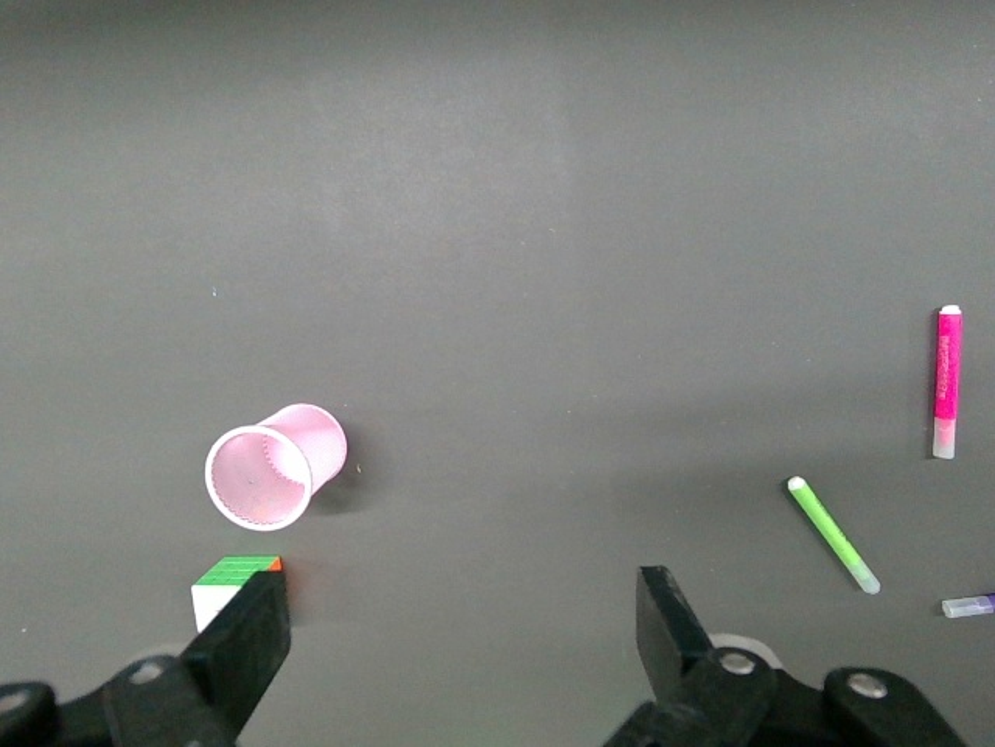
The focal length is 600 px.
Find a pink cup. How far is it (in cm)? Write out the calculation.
Position in the image: (265, 470)
Edge pixels: (223, 513), (324, 411)
Apparent size = √((324 − 223)² + (513 − 411)²) = 144 px
True size ≈ 12.4 cm
Distance = focal length × true size / apparent size = 600 × 12.4 / 144 = 51.7 cm
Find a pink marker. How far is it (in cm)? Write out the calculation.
Position in the image: (949, 330)
Edge pixels: (943, 458), (951, 306)
Apparent size = √((951 − 943)² + (458 − 306)²) = 152 px
True size ≈ 13.3 cm
Distance = focal length × true size / apparent size = 600 × 13.3 / 152 = 52.5 cm
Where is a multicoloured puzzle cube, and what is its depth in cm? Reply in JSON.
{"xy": [219, 584], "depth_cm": 56.1}
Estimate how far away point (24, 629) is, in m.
0.650
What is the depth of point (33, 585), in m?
0.639
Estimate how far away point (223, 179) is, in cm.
54.1
